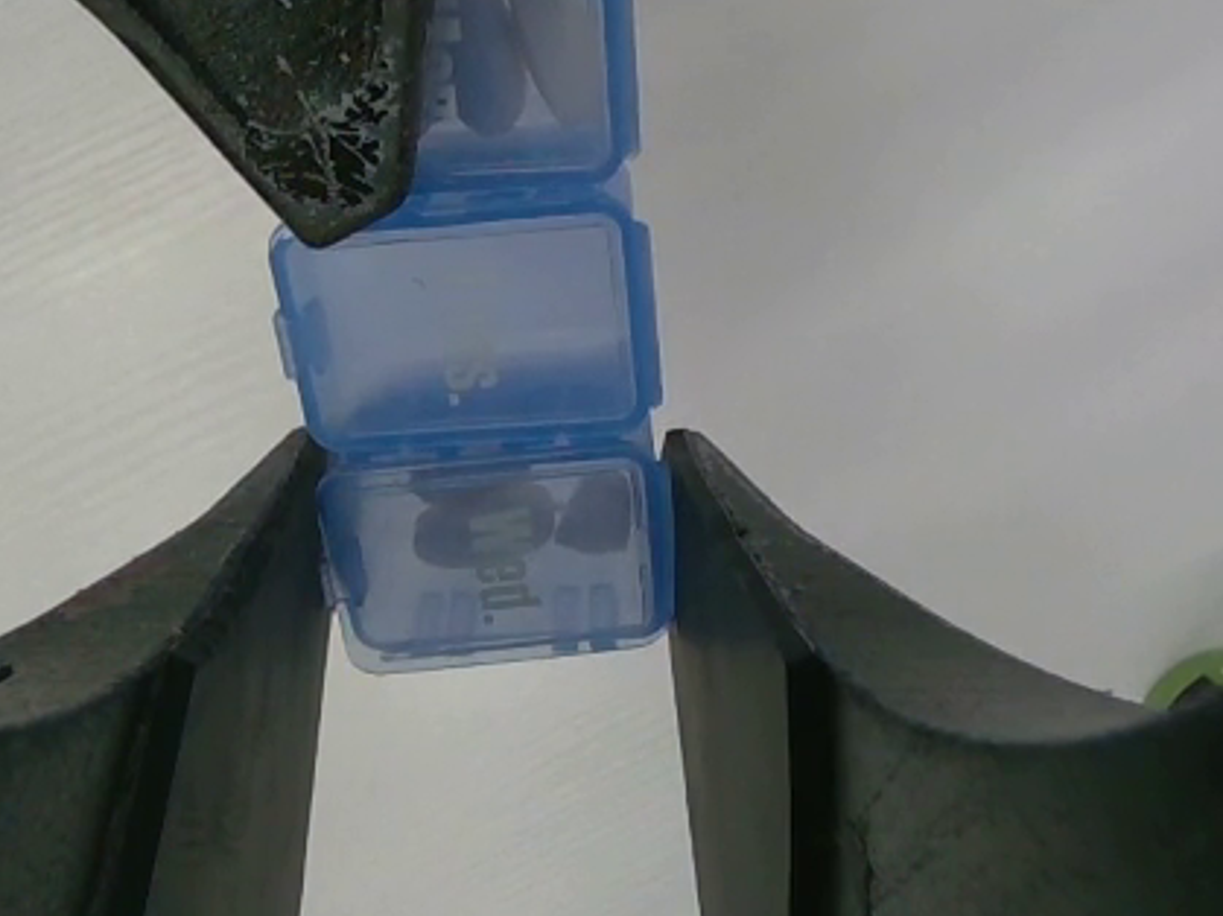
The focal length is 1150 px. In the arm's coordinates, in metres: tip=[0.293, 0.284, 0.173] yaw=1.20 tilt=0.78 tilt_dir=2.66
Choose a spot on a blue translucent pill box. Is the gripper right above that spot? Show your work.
Blue translucent pill box: at (468, 345)
Spot straight below the gripper: (508, 453)
Gap right in the image ≈ -0.007 m
Gap up in the image ≈ 0.018 m
Image right, in the arm's axes = (cos(yaw), sin(yaw)) = (cos(1.20), sin(1.20)) = (0.362, 0.932)
Image up, in the arm's axes = (-sin(yaw), cos(yaw)) = (-0.932, 0.362)
Move = gap right · image right + gap up · image up = -0.007 · (0.362, 0.932) + 0.018 · (-0.932, 0.362) = (-0.019, 0.000) m
New position = tip + move = (0.293, 0.284) + (-0.019, 0.000) = (0.274, 0.284) m
Length of the move = √((-0.019)² + 0.000²) = 0.019 m
Lined up (within 0.02 m)? 0.019 < 0.02, so yes
